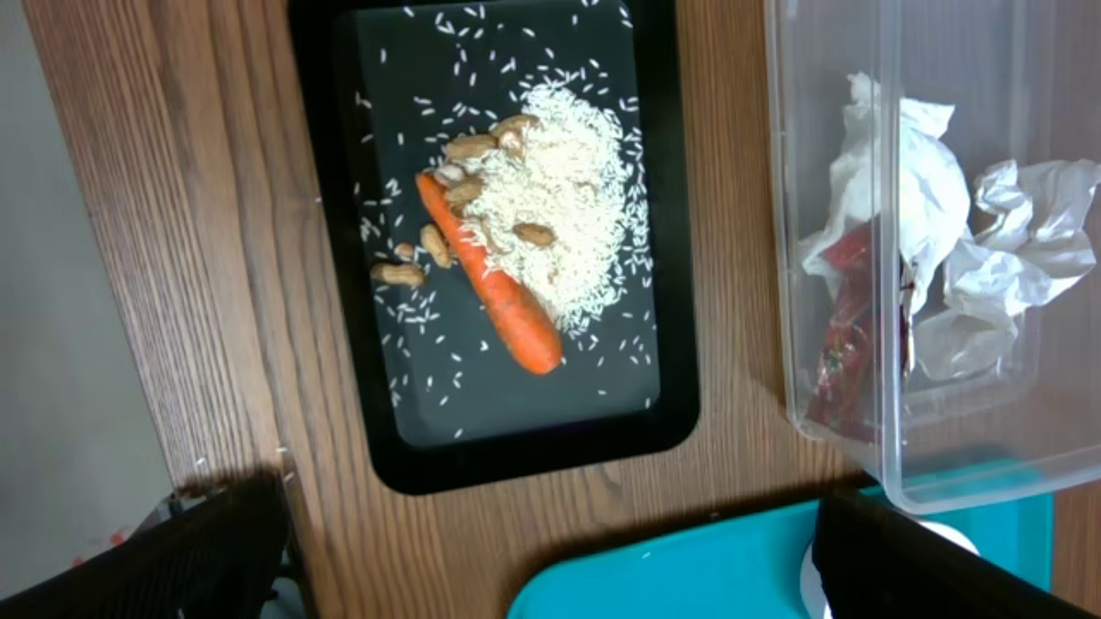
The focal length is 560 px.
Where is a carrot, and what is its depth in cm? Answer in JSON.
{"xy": [525, 329], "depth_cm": 31.1}
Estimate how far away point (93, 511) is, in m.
0.309
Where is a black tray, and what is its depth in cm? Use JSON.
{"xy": [522, 423], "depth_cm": 34.5}
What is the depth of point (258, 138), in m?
0.291
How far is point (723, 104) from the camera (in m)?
0.331
